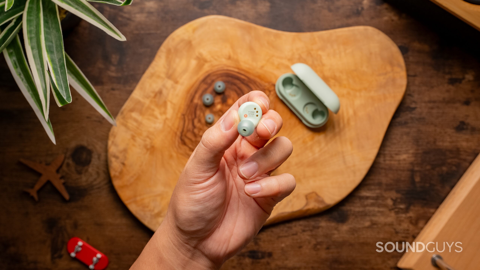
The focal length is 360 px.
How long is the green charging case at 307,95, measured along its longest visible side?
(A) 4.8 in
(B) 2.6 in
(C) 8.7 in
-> B
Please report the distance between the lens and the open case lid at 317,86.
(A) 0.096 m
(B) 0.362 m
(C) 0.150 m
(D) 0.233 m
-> B
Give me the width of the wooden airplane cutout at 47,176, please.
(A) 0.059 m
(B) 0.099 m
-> A
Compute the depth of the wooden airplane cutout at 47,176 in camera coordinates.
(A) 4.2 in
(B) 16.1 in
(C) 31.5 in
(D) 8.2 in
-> B
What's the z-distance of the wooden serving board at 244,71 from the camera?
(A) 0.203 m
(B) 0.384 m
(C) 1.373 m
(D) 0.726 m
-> B
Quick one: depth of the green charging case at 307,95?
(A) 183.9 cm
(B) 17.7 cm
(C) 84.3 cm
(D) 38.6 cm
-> D
